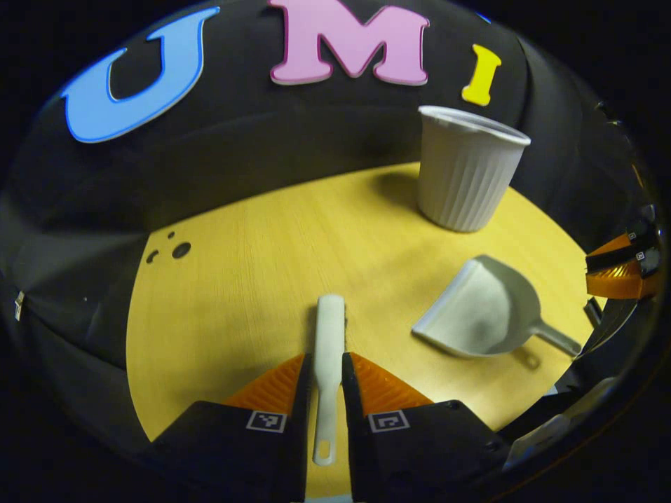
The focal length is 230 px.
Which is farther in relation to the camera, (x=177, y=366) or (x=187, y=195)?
(x=187, y=195)

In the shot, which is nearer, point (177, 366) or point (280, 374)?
point (280, 374)

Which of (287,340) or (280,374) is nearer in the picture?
(280,374)

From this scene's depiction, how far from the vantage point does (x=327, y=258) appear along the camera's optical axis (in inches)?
14.77

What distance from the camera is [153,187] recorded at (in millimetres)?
287

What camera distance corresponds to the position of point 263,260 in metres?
0.38

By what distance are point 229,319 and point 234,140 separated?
319 millimetres

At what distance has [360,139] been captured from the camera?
1.270 ft

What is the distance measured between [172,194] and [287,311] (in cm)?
32.2

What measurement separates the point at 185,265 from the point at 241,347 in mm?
235

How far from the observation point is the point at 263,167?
14.55 inches

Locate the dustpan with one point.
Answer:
[484, 307]

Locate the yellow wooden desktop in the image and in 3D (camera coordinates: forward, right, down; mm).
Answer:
[266,265], at (371, -119, 27)

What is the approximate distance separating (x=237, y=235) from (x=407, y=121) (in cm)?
44.1

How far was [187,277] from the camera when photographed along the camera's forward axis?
0.35 m

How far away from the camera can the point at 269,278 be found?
0.35 metres

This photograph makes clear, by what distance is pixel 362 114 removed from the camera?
1.077 ft

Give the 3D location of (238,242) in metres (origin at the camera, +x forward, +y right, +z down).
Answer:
(0.411, -0.189, -0.022)

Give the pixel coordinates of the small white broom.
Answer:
[329, 350]

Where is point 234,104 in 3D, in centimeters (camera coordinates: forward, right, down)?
(23.2, -14.1, -24.4)
